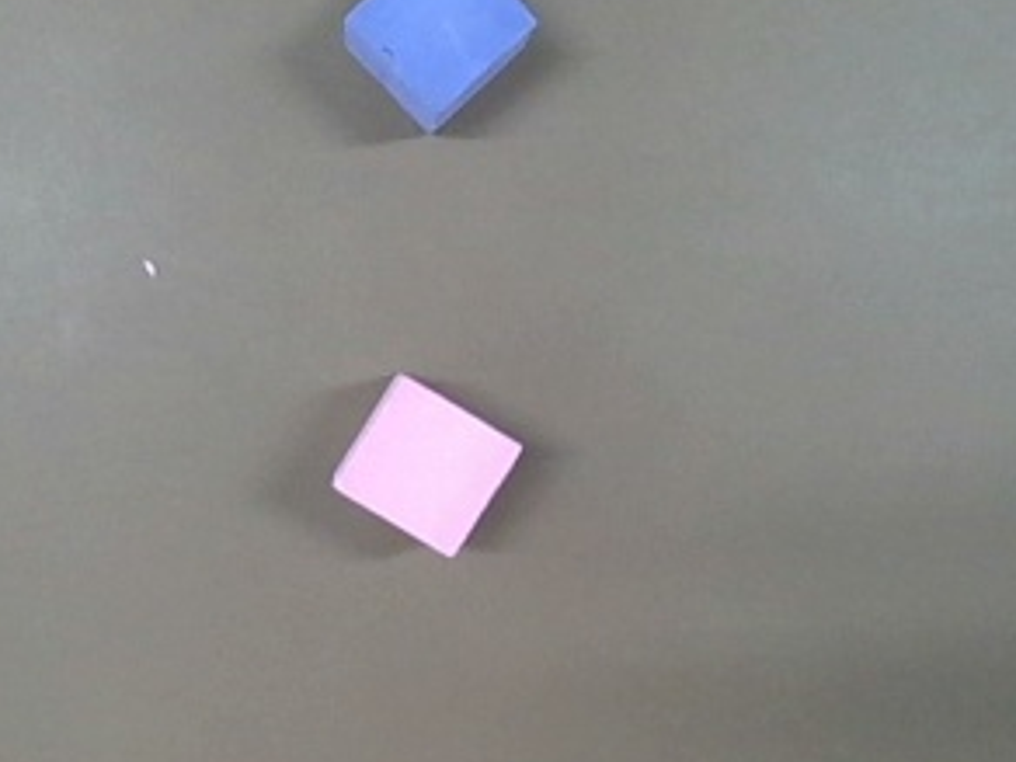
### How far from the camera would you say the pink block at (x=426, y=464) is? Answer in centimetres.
Roughly 59.9 cm

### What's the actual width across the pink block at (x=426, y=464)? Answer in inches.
Roughly 2.5 in

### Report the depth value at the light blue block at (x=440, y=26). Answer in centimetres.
Roughly 58.5 cm

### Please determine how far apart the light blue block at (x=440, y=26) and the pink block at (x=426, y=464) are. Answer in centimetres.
Roughly 19.1 cm

